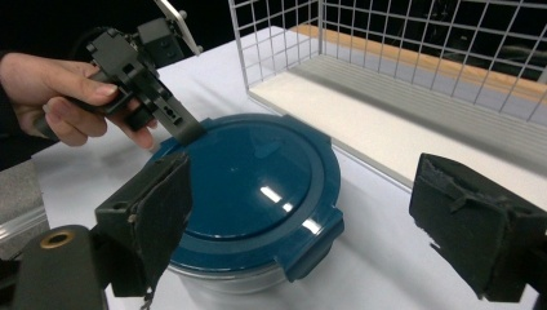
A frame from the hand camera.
- I'd like the distance from the camera to point x=376, y=141. No need to be exact. Spell it out.
- Twelve inches.
- Which is closer to the camera if you compare the lid at x=252, y=177 and point x=346, y=140?
- The lid at x=252, y=177.
- Guess how far point x=457, y=106 is from the lens. No need to be exact. Spell it out.
- Thirteen inches.
- Which is at a greater distance from the camera, point x=528, y=136 or point x=330, y=297?
- Point x=528, y=136.
- I'd like the distance from the camera to point x=201, y=248. No need to be exact. Spell it out.
- Six inches.
